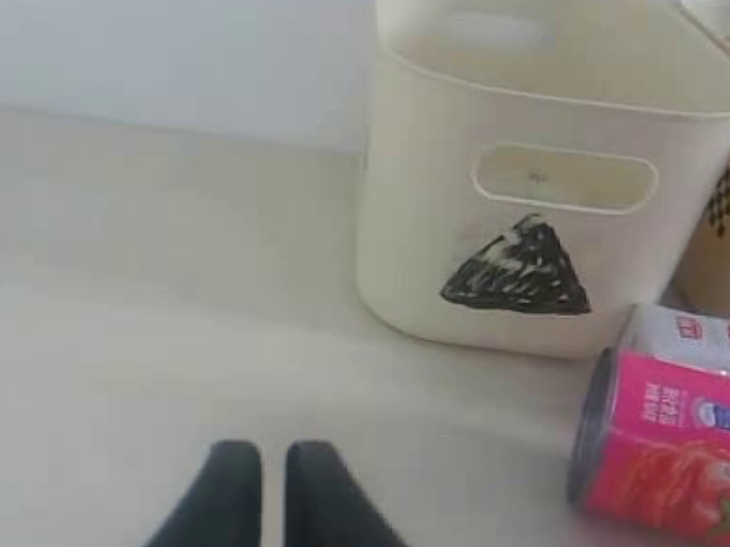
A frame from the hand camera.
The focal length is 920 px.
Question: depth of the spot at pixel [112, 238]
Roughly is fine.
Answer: The depth is 52 cm.

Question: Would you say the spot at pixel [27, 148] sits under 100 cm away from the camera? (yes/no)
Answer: yes

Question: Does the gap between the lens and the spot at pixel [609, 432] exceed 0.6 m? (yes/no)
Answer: no

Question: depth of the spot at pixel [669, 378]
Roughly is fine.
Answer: It's about 37 cm away.

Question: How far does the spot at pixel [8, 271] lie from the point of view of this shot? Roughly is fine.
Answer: Maybe 47 cm.

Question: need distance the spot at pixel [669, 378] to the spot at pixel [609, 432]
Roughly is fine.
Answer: Looks like 3 cm.

